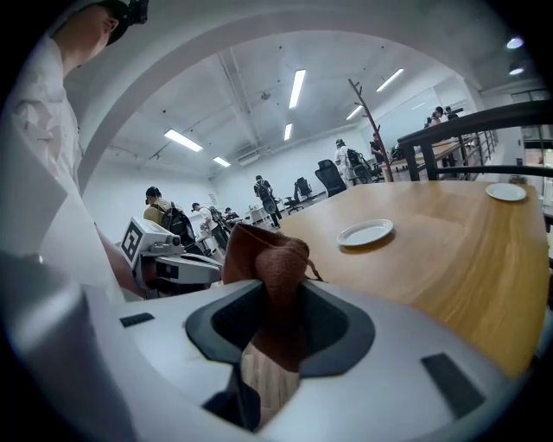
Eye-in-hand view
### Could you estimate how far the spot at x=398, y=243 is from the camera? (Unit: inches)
around 9.9 inches

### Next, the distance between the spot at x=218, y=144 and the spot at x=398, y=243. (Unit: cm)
around 504.9 centimeters

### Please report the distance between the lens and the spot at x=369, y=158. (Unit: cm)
around 524.4 centimeters

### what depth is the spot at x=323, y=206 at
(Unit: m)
around 0.884 meters

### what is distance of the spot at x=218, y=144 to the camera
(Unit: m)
around 3.868 meters

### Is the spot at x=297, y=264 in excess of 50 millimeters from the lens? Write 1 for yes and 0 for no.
1

